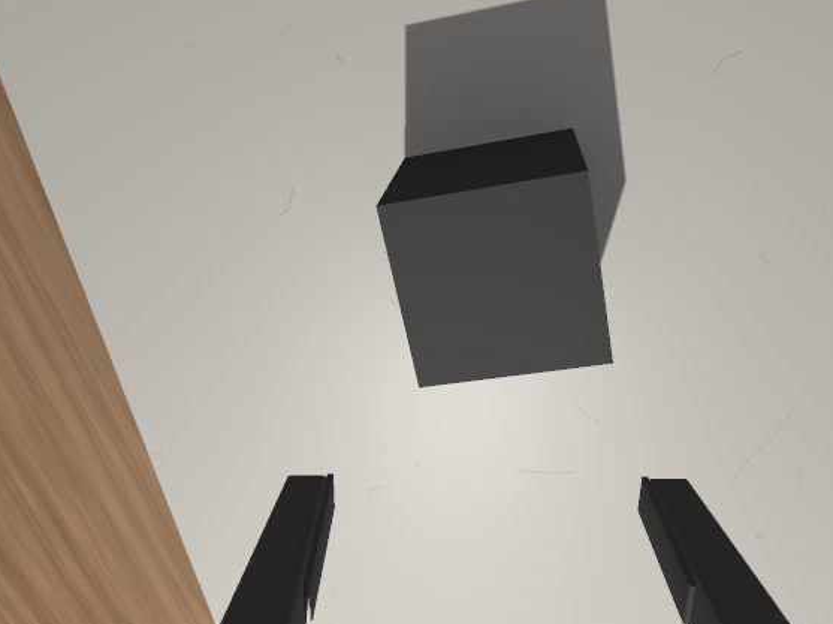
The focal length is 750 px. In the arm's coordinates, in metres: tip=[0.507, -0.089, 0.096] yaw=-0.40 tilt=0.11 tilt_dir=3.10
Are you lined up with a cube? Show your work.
Cube: at (497, 259)
Going straight down, the gripper lands at: (496, 308)
Error right in the image ≈ 0.000 m
Error up in the image ≈ 0.014 m
Image right, in the arm's axes = (cos(yaw), sin(yaw)) = (cos(-0.40), sin(-0.40)) = (0.921, -0.389)
Image up, in the arm's axes = (-sin(yaw), cos(yaw)) = (0.389, 0.921)
Move = error right × image right + error up × image up = 0.000 × (0.921, -0.389) + 0.014 × (0.389, 0.921) = (0.005, 0.013) m
Target = tip + move = (0.507, -0.089) + (0.005, 0.013) = (0.512, -0.076) m
Distance to move = √(0.005² + 0.013²) = 0.014 m
Lined up (within 0.02 m)? 0.014 < 0.02, so yes
